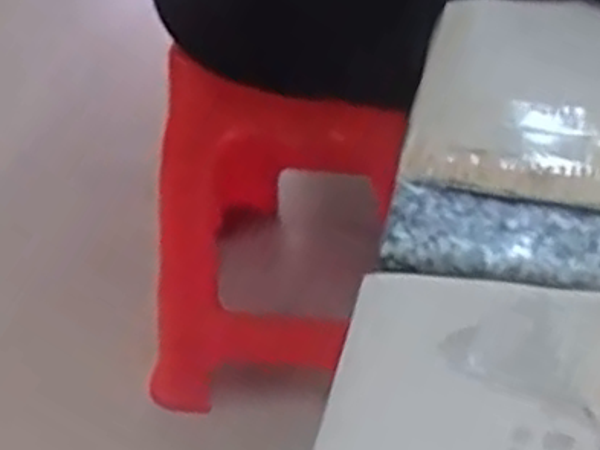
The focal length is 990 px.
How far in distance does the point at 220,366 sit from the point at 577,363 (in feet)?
2.88

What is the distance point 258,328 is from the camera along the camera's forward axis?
117.3cm

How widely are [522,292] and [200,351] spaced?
82.8 centimetres

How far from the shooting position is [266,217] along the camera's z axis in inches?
63.23

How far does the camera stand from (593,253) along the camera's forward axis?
41.3 centimetres

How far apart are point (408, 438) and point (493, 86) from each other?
0.741 ft

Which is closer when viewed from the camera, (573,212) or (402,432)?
(402,432)

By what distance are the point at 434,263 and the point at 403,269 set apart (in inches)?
0.52

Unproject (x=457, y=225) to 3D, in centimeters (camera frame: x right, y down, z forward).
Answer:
(6.9, 0.0, 43.1)

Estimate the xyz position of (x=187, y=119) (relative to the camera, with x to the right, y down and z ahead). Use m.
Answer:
(-0.113, -0.108, 1.035)

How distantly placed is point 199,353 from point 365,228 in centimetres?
39.3

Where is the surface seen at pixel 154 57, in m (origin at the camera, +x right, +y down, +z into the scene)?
(-0.398, -0.469, 2.838)

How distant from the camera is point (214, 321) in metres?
1.17

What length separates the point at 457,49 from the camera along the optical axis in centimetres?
53.7

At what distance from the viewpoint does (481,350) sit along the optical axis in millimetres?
378

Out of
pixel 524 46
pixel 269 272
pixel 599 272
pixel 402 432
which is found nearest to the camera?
pixel 402 432

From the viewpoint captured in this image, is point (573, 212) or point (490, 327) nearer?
point (490, 327)

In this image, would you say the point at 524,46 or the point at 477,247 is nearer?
the point at 477,247

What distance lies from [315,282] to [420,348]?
120.8 cm

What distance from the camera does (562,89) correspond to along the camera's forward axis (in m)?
0.50

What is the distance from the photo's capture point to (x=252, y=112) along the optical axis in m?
0.98

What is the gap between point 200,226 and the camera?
1.09 meters

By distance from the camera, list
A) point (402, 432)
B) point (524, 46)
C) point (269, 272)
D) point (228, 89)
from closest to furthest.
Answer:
point (402, 432), point (524, 46), point (228, 89), point (269, 272)
